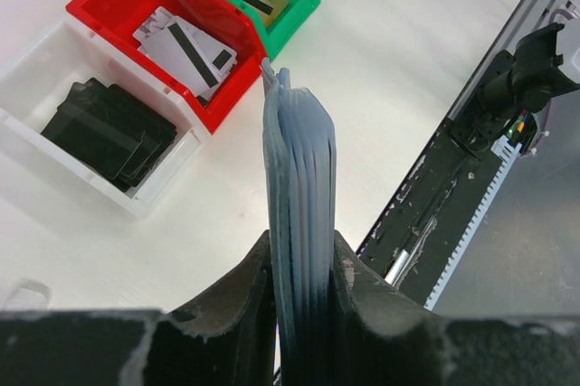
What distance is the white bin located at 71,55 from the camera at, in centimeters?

41.1

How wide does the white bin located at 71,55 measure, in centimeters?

11.9

